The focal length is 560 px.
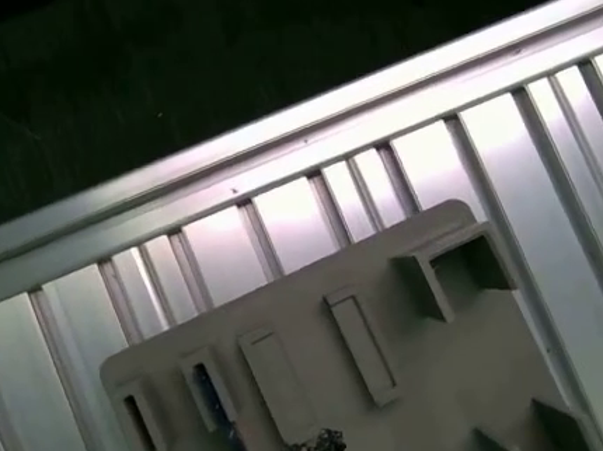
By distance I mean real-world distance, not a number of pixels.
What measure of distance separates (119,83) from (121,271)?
92.9 centimetres

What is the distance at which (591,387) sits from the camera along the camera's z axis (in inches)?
11.79

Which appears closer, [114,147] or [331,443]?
[331,443]

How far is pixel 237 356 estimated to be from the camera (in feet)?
0.91

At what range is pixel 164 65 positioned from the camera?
3.662 feet

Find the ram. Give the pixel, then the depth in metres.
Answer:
(215, 411), 0.256 metres

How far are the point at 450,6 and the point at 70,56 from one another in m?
0.79

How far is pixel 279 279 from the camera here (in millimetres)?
282

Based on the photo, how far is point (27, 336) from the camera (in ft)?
0.90

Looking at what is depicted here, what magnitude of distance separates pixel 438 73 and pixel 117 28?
3.249 ft

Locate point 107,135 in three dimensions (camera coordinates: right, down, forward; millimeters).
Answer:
(-394, -184, 1095)

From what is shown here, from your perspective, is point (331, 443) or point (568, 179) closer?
point (331, 443)

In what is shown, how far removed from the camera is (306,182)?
293 millimetres

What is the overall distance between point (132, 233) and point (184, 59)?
918 mm

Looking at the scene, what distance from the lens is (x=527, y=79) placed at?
306 millimetres

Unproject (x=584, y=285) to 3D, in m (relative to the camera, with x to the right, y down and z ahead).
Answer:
(0.147, 0.031, 0.302)

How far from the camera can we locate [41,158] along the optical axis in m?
1.09
